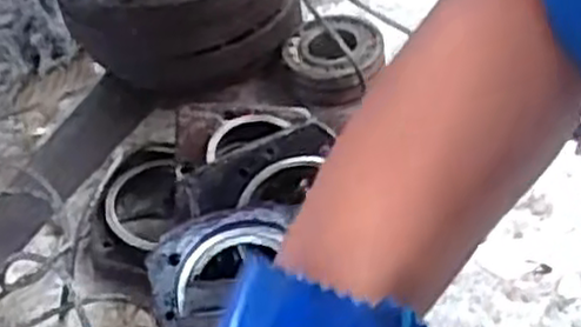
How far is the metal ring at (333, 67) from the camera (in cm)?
99.2
